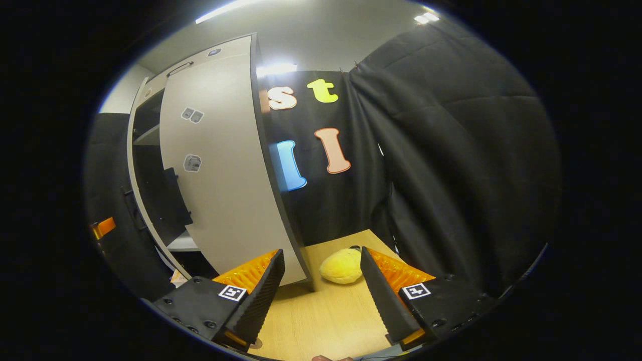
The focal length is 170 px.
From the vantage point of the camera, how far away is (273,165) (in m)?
0.34

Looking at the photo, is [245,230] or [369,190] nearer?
[245,230]

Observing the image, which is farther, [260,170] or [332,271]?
[332,271]

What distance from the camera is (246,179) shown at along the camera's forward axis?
0.31 metres

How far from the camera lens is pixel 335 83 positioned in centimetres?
97.4

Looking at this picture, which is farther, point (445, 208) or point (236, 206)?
point (445, 208)

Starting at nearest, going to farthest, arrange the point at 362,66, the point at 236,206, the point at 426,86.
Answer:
1. the point at 236,206
2. the point at 426,86
3. the point at 362,66

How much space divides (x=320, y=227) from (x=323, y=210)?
0.12 m

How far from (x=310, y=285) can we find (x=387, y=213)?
2.250 ft

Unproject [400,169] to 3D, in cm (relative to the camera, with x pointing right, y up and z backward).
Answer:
(42.1, 9.0, -77.5)

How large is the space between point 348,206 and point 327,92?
89.9 centimetres

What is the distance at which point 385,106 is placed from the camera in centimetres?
75.6

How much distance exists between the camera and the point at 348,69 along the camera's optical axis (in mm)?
990

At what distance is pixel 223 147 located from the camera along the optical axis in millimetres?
280

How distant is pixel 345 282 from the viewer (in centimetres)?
49.0

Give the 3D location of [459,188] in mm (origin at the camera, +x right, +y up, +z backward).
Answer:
(578, -20, -487)

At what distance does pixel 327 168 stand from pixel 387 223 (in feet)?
1.88

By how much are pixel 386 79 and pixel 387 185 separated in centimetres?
73.6

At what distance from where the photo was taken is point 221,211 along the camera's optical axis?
300mm

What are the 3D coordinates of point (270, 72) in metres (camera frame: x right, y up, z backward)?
(-0.365, 0.896, -0.819)

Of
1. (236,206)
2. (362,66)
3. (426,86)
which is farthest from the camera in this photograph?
(362,66)

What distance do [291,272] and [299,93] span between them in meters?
1.08

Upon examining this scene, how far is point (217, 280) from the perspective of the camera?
2.87 inches
